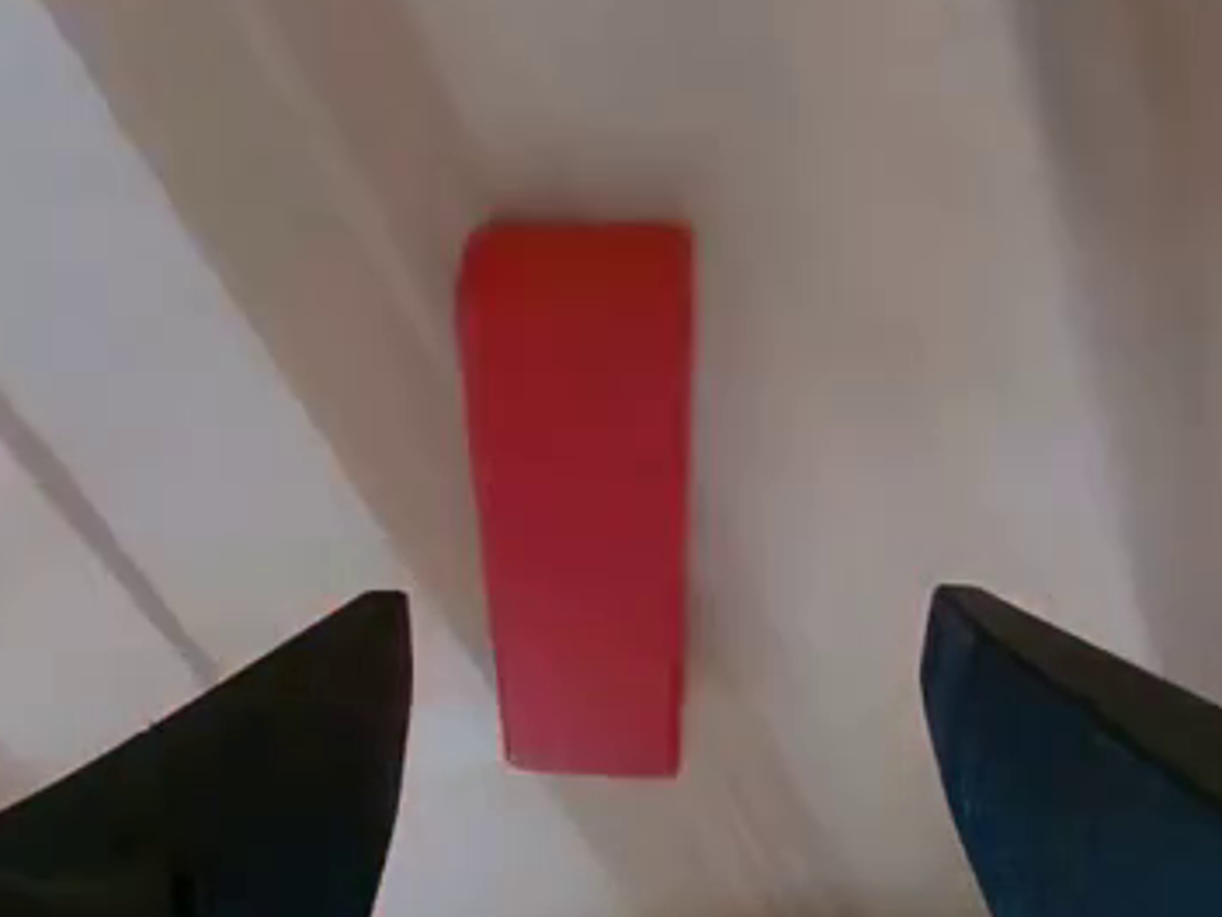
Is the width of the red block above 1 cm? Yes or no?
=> Yes
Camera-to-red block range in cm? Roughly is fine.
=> 12 cm
